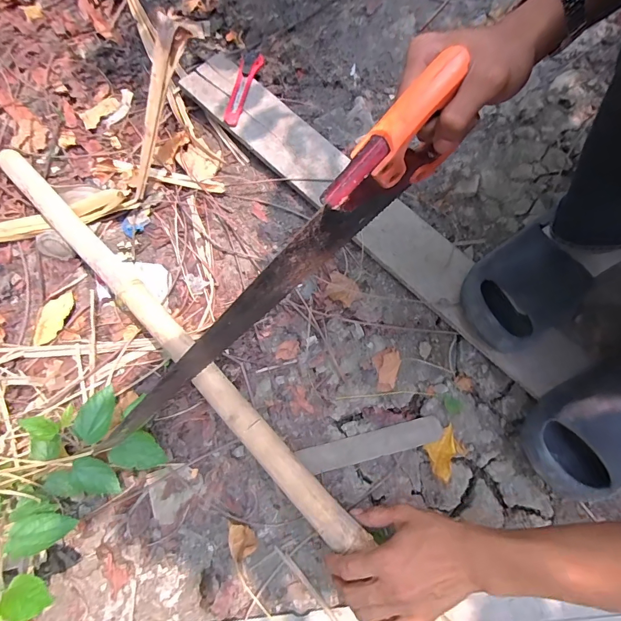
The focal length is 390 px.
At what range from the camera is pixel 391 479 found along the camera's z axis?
503 millimetres

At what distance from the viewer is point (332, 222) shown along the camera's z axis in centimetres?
36.5

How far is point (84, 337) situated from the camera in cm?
56.4

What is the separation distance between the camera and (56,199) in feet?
1.923

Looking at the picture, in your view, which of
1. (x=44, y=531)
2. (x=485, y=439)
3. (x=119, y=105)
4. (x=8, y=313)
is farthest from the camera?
(x=119, y=105)

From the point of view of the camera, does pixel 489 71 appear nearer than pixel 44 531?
Yes

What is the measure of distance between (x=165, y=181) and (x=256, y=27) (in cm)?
35.4

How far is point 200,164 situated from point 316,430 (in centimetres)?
44.6

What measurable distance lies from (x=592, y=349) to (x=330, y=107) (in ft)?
1.743

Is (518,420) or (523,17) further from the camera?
(518,420)

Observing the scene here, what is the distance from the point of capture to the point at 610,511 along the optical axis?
479 millimetres

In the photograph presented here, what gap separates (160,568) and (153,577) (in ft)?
0.039

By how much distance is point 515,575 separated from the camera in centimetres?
33.8

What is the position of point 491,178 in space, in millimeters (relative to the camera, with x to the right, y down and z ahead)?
(277, -203, 595)

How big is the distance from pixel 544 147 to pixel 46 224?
782mm

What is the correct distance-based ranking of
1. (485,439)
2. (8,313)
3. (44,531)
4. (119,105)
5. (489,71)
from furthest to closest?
(119,105) > (8,313) > (485,439) > (44,531) > (489,71)

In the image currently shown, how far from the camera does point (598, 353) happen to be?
51.8cm

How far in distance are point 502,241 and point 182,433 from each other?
20.92 inches

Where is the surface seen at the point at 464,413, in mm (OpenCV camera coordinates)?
(209, 140, 525)

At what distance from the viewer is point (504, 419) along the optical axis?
1.711 feet

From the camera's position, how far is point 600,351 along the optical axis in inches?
20.33

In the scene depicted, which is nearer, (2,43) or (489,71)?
(489,71)

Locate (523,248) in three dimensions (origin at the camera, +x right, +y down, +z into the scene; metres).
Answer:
(0.287, -0.084, 0.522)
